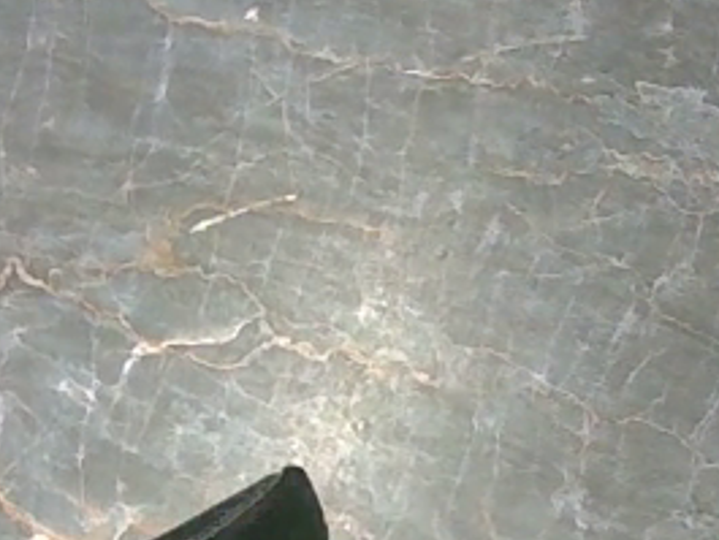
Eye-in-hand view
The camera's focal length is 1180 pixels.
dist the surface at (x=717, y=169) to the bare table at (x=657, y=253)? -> 3.0 cm
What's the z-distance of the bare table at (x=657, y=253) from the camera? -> 33.0 cm
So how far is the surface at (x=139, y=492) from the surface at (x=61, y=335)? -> 5.3 cm
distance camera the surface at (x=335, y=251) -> 35.9 cm
